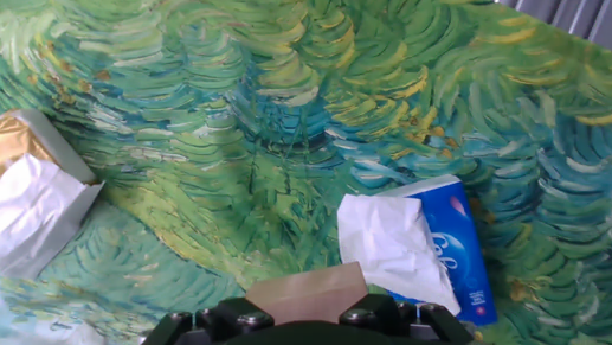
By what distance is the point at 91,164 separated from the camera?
546 millimetres

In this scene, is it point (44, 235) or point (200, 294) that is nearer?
point (44, 235)

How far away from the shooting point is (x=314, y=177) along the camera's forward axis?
544 mm

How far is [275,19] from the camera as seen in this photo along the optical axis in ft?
1.709

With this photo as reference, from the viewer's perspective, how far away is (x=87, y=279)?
0.562 meters

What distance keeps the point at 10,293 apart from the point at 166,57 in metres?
0.293

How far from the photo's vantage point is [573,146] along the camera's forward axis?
0.541 meters

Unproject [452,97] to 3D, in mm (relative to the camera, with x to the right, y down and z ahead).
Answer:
(146, -74, 529)

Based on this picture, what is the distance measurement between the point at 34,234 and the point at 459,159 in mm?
417

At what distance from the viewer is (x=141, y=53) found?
1.739 ft

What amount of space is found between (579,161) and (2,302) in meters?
0.611

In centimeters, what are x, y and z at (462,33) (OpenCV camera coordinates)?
(15.3, -13.6, 51.9)

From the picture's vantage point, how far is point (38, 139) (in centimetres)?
49.7

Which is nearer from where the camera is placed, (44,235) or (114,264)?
(44,235)

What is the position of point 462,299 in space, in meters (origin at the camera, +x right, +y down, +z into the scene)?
(0.154, 0.125, 0.530)

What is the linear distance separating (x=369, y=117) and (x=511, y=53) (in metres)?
0.153

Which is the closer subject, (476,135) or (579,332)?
(476,135)

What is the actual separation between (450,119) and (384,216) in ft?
0.393

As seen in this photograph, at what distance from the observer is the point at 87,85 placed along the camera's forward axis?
53.6cm

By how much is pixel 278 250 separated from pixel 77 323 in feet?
0.729

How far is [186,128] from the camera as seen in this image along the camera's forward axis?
1.767 ft
